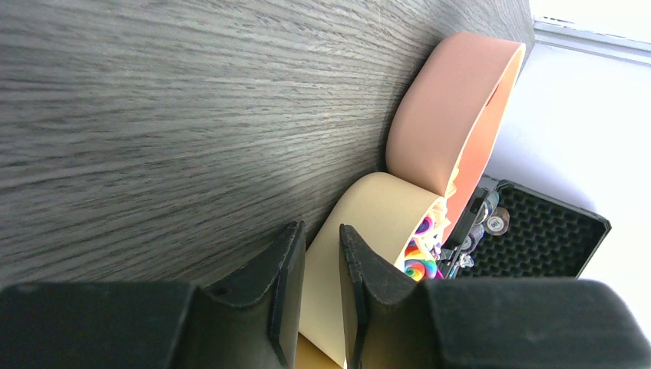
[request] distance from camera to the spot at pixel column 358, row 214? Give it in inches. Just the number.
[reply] 6.4
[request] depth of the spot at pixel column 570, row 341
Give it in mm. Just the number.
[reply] 30
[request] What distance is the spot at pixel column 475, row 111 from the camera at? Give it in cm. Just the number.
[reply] 15.7
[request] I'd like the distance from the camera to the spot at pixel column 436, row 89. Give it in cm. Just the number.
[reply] 16.8
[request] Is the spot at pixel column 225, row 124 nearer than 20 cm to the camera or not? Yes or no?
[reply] Yes
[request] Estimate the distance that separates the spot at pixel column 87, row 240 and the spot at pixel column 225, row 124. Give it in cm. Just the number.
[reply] 4.2
